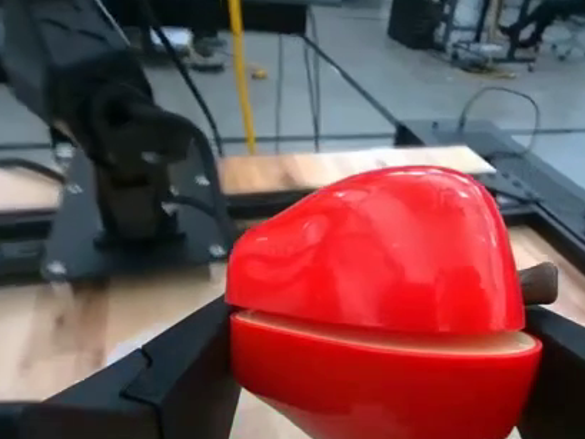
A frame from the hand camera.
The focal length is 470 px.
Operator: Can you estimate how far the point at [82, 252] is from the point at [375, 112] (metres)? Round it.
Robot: roughly 2.74 metres
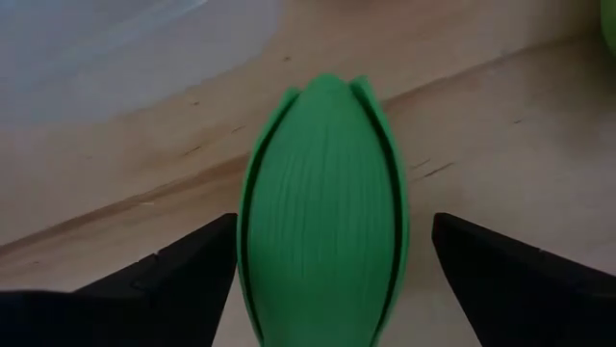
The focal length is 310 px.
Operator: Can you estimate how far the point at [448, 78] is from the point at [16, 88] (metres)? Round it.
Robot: roughly 0.19 metres
